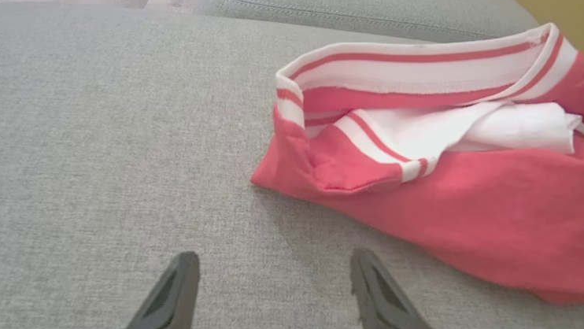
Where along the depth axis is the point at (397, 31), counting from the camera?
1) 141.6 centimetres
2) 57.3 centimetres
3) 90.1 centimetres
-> 2
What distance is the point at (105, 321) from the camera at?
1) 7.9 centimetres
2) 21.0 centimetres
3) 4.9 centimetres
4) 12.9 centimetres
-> 4
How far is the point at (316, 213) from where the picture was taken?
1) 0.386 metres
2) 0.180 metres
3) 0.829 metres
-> 2
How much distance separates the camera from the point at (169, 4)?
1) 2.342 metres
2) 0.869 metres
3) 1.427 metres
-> 3
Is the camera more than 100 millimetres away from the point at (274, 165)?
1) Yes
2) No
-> 1
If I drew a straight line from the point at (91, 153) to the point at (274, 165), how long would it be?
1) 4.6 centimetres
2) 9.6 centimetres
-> 2
